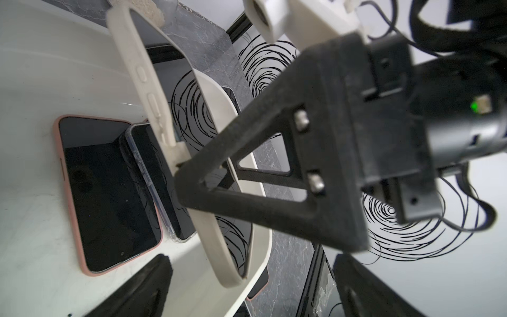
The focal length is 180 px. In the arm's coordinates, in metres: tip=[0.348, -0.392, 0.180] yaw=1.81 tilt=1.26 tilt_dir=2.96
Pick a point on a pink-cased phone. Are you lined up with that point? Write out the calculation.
Pink-cased phone: at (109, 191)
Going straight down, the gripper lands at: (123, 272)
Offset right in the image ≈ -0.043 m
Offset up in the image ≈ 0.066 m
Image right, in the arm's axes = (cos(yaw), sin(yaw)) = (cos(1.81), sin(1.81)) = (-0.237, 0.972)
Image up, in the arm's axes = (-sin(yaw), cos(yaw)) = (-0.972, -0.237)
Move = offset right × image right + offset up × image up = -0.043 × (-0.237, 0.972) + 0.066 × (-0.972, -0.237) = (-0.054, -0.057) m
Goal = tip + move = (0.348, -0.392) + (-0.054, -0.057) = (0.294, -0.449) m
Length of the move = √((-0.054)² + (-0.057)²) = 0.079 m
Lined up (within 0.02 m)? 0.079 ≥ 0.02, so no
